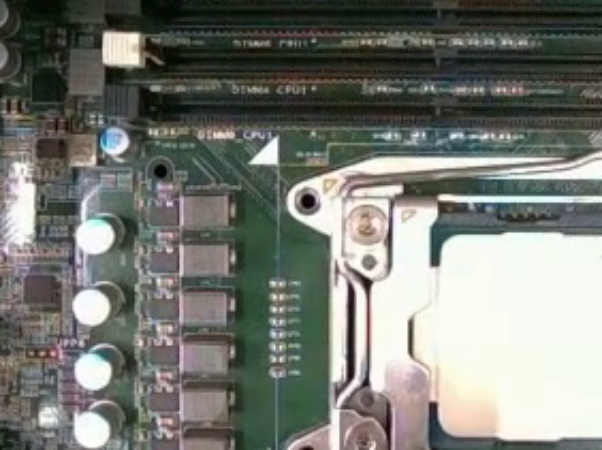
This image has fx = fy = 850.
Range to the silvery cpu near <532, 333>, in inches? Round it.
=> roughly 7 in
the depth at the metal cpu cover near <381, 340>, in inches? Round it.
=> roughly 7 in
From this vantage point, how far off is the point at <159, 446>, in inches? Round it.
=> roughly 7 in
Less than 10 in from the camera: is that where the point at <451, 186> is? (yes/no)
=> yes
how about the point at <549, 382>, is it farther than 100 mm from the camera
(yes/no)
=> yes
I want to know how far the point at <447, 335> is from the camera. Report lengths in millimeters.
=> roughly 175 mm
